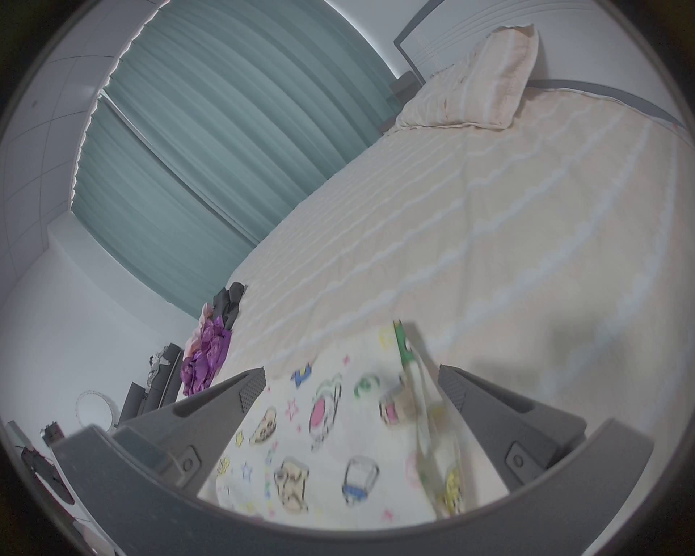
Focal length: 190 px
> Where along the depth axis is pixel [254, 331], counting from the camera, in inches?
About 16.3 inches.
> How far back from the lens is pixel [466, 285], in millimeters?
Pixel [466, 285] sits about 158 millimeters away.
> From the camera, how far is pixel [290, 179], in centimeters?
I'd say 132.1 centimeters.
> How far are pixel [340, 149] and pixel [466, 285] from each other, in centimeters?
Estimated: 146.0 centimeters.
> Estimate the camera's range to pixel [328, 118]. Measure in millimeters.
Maybe 1087 millimeters.
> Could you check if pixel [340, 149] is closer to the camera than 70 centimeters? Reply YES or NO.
NO.
